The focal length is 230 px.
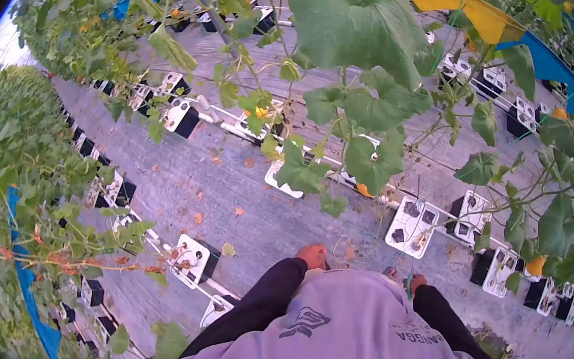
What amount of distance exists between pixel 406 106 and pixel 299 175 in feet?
0.875

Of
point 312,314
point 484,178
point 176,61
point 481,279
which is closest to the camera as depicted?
point 312,314

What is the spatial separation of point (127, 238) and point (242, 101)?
104.3cm

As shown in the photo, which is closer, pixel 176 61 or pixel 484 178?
pixel 176 61

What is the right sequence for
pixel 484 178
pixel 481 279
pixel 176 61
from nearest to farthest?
pixel 176 61 < pixel 484 178 < pixel 481 279

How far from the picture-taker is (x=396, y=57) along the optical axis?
0.641 ft

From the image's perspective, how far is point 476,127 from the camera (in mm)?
542

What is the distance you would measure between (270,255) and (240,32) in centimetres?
129.0

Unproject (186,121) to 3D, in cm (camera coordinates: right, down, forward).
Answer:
(-88.0, -50.6, 178.6)

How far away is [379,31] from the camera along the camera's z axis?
0.183m

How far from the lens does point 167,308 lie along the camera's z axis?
1484 mm

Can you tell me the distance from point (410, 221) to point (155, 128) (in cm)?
193.7

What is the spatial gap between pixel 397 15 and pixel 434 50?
1.903ft

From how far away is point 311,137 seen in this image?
1.639 metres

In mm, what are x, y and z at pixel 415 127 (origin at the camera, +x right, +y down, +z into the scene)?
(900, -381, 1378)

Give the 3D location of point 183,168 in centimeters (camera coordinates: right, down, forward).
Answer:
(-90.8, -9.9, 182.2)

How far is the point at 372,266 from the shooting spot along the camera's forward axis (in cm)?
130.5

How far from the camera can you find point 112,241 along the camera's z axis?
3.259 feet

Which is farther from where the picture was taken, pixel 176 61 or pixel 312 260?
pixel 312 260

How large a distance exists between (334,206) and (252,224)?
796 mm

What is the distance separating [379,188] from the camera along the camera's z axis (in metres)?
0.629

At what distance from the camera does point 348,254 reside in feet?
4.431
